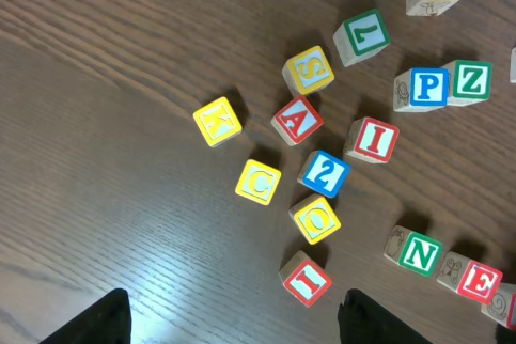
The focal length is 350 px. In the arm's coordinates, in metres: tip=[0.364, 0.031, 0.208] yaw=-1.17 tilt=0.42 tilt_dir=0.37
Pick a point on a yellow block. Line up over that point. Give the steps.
Yellow block: pixel (216, 119)
Going straight down, the gripper lands at: (227, 216)
Offset right in the image ~ -0.010 m
Offset up in the image ~ 0.081 m
Image right, in the arm's axes = (cos(yaw), sin(yaw)) = (cos(-1.17), sin(-1.17)) = (0.390, -0.921)
Image up, in the arm's axes = (-sin(yaw), cos(yaw)) = (0.921, 0.390)
Move = offset right * image right + offset up * image up = -0.010 * (0.390, -0.921) + 0.081 * (0.921, 0.390) = (0.071, 0.041) m
Goal = tip + move = (0.364, 0.031) + (0.071, 0.041) = (0.435, 0.072) m
Length of the move = sqrt(0.071**2 + 0.041**2) = 0.082 m
Lined up to begin with (within 0.02 m)? 0.082 >= 0.02, so no
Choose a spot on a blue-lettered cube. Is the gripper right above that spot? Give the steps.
Blue-lettered cube: pixel (326, 170)
Going straight down, the gripper lands at: (227, 216)
Offset right in the image ~ 0.078 m
Offset up in the image ~ 0.041 m
Image right, in the arm's axes = (cos(yaw), sin(yaw)) = (cos(-1.17), sin(-1.17)) = (0.390, -0.921)
Image up, in the arm's axes = (-sin(yaw), cos(yaw)) = (0.921, 0.390)
Move = offset right * image right + offset up * image up = 0.078 * (0.390, -0.921) + 0.041 * (0.921, 0.390) = (0.068, -0.056) m
Goal = tip + move = (0.364, 0.031) + (0.068, -0.056) = (0.432, -0.025) m
Length of the move = sqrt(0.068**2 + (-0.056)**2) = 0.088 m
Lined up (within 0.02 m)? 0.088 >= 0.02, so no
